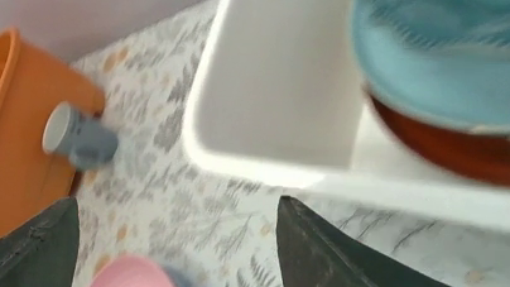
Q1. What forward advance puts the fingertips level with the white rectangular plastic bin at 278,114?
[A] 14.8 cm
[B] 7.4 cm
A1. A

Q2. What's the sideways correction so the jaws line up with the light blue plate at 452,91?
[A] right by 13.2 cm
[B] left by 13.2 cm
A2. A

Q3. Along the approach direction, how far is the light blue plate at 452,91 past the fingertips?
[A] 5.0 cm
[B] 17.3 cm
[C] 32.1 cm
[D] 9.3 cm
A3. D

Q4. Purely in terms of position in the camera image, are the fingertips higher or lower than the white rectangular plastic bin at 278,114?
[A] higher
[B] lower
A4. B

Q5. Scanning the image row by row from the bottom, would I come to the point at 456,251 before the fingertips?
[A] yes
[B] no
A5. A

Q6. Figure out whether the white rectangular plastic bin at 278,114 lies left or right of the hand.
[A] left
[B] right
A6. B

